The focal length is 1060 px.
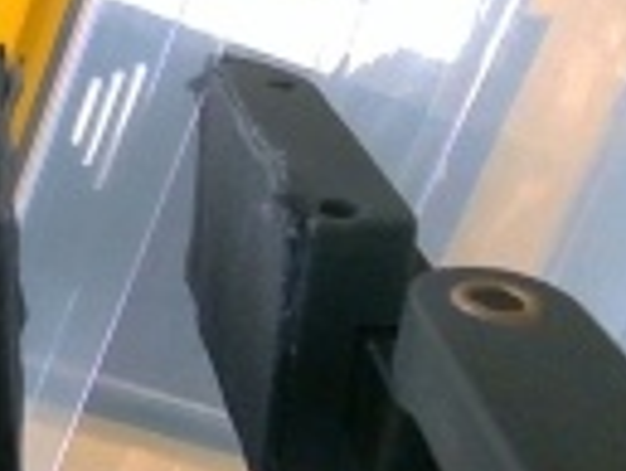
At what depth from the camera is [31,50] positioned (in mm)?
155

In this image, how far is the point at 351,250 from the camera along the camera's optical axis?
92 millimetres

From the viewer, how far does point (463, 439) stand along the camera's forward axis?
0.076 m

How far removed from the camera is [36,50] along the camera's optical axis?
0.155 metres

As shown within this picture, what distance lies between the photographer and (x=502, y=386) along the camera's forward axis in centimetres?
7.7

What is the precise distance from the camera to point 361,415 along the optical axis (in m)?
0.094

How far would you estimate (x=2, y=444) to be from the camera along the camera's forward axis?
8.8 cm

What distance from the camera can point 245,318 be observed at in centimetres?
10.3

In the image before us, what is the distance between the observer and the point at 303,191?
0.307ft

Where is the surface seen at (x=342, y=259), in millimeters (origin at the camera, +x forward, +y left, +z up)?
(92, -2, -2)
